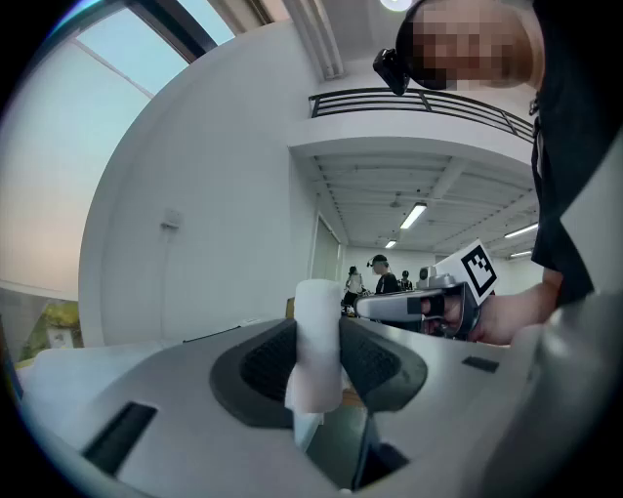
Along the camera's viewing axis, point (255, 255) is 115 centimeters out.
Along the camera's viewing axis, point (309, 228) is 227 centimeters out.
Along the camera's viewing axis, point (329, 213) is 323 centimeters out.
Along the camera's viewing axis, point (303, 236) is 206 centimeters out.
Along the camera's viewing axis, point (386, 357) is 5 centimeters out.
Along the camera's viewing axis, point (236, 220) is 94 centimeters out.
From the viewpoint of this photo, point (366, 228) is 415 centimeters away.
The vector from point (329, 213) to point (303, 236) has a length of 143 centimeters.
